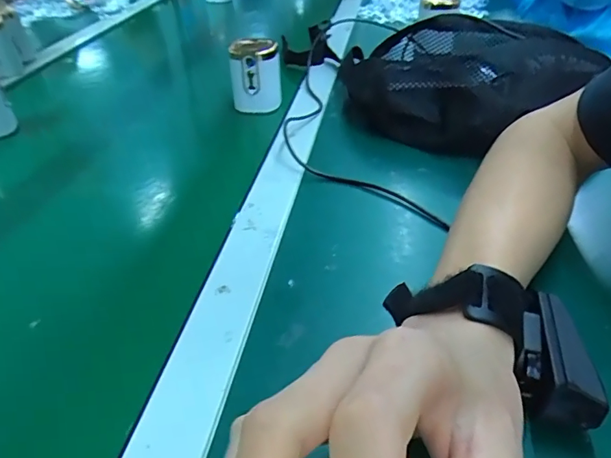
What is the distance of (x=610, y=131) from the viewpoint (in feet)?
0.99

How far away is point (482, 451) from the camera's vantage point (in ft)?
0.50

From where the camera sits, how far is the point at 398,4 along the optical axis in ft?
2.97

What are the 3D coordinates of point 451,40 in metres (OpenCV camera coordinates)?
(0.161, -0.207, 0.515)

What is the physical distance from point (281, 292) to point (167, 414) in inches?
4.47

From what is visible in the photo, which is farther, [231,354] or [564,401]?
[231,354]

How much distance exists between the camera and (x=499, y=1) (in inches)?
40.87

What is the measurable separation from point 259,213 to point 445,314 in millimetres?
203

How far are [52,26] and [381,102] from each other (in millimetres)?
787

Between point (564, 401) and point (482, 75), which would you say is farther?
point (482, 75)

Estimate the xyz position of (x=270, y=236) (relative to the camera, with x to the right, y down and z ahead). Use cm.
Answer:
(-2.8, 0.6, 36.9)

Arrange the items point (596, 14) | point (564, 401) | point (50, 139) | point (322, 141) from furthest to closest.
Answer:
point (596, 14), point (50, 139), point (322, 141), point (564, 401)

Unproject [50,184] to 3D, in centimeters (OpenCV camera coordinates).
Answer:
(-32.8, -5.7, 60.3)

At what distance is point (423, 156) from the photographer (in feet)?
1.50

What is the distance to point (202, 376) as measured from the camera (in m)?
0.27

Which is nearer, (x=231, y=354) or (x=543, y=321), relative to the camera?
(x=543, y=321)

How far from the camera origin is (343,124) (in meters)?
0.54

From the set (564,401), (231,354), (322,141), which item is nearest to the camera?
(564,401)

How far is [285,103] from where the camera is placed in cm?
57.7

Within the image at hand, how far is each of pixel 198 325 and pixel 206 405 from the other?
0.06 meters

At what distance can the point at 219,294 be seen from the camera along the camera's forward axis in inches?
12.60

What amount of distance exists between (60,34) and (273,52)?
0.68 meters

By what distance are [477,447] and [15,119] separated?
588 mm
